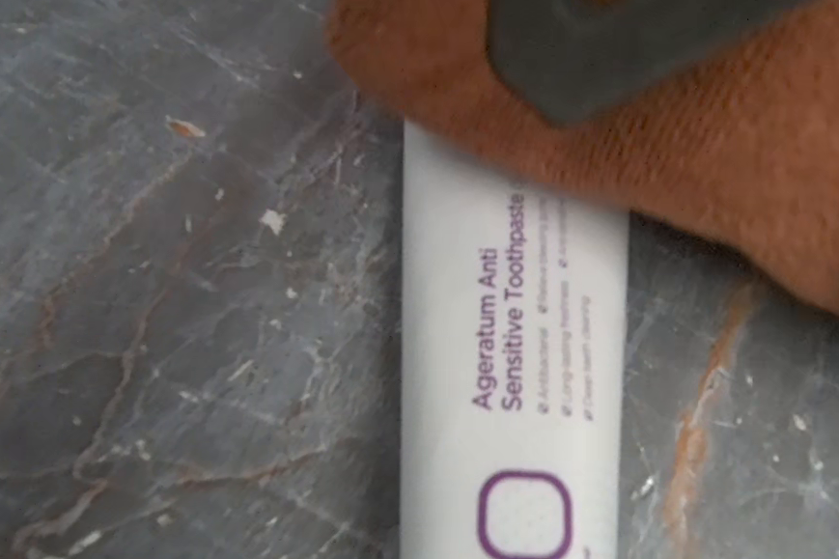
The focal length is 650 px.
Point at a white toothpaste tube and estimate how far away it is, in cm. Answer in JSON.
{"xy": [512, 346], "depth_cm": 8.9}
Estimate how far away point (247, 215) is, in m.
0.119
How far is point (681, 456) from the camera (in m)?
0.117
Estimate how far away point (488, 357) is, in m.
0.089
